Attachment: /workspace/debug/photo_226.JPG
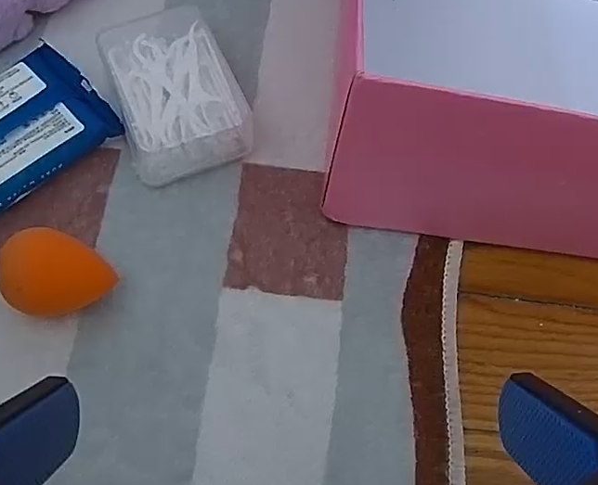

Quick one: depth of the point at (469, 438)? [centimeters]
roughly 29.4 centimetres
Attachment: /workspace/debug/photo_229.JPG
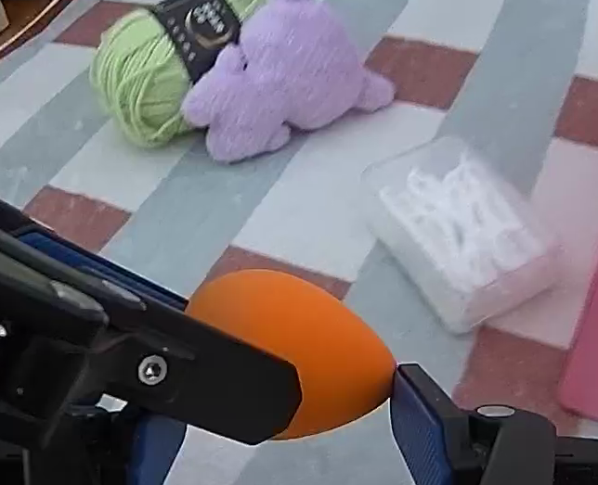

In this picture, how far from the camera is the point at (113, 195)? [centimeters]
roughly 38.6 centimetres
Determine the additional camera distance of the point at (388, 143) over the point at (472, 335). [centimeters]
roughly 9.1 centimetres
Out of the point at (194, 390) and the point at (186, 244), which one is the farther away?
the point at (186, 244)
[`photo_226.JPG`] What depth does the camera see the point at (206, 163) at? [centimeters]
roughly 33.4 centimetres
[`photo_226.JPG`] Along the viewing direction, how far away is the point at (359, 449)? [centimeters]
roughly 28.8 centimetres
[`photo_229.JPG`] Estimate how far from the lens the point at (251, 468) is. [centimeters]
roughly 26.7 centimetres
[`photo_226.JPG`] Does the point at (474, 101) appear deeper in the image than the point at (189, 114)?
no
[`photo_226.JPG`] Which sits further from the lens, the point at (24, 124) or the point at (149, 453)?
the point at (24, 124)
